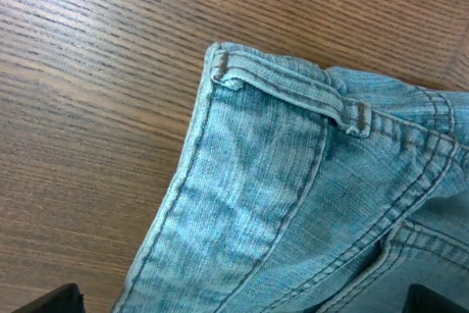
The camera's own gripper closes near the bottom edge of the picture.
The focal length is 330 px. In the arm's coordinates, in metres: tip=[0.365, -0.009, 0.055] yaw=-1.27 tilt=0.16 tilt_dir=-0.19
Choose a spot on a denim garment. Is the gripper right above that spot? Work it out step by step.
Denim garment: pixel (366, 184)
Spot straight below the gripper: (238, 247)
Gap right in the image ≈ 0.049 m
Gap up in the image ≈ 0.023 m
Image right, in the arm's axes = (cos(yaw), sin(yaw)) = (cos(-1.27), sin(-1.27)) = (0.296, -0.955)
Image up, in the arm's axes = (-sin(yaw), cos(yaw)) = (0.955, 0.296)
Move = gap right × image right + gap up × image up = 0.049 × (0.296, -0.955) + 0.023 × (0.955, 0.296) = (0.036, -0.040) m
Goal = tip + move = (0.365, -0.009) + (0.036, -0.040) = (0.401, -0.049) m
Distance to move = √(0.036² + (-0.040)²) = 0.054 m
Lined up (within 0.02 m)? 0.054 ≥ 0.02, so no
